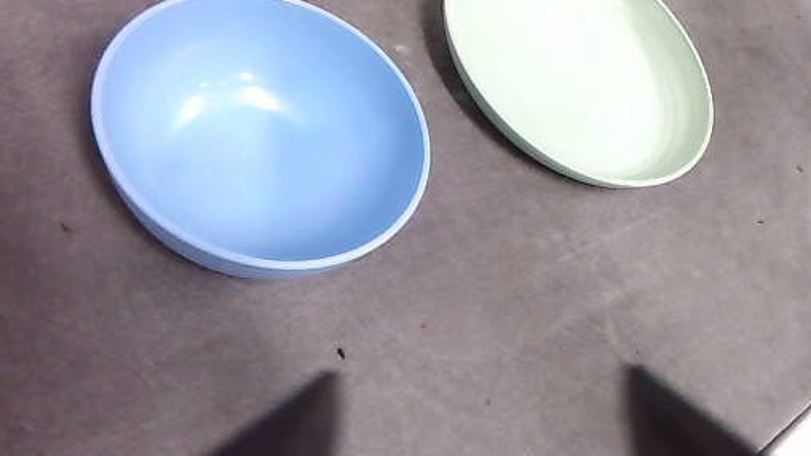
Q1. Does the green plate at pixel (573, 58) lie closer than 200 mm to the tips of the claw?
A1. No.

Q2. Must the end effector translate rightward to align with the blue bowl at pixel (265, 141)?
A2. No.

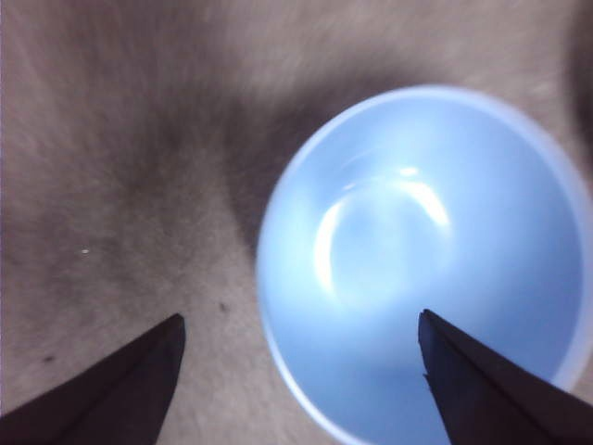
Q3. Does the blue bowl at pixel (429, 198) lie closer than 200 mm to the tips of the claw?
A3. Yes.

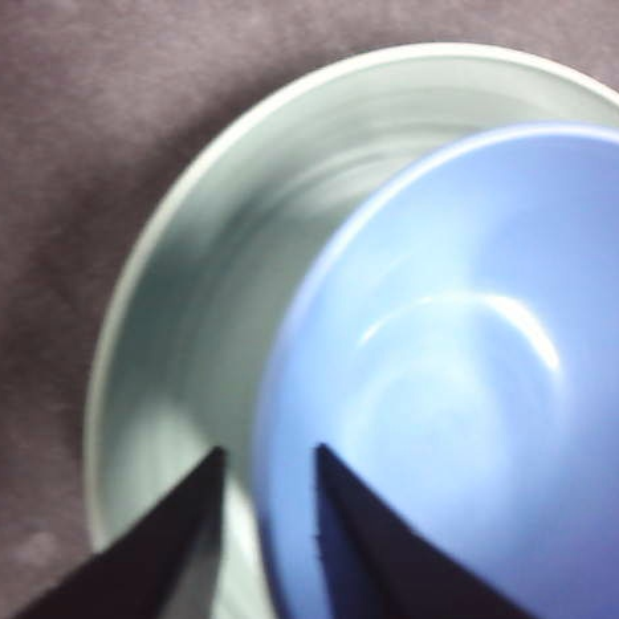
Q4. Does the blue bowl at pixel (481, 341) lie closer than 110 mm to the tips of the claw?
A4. Yes.

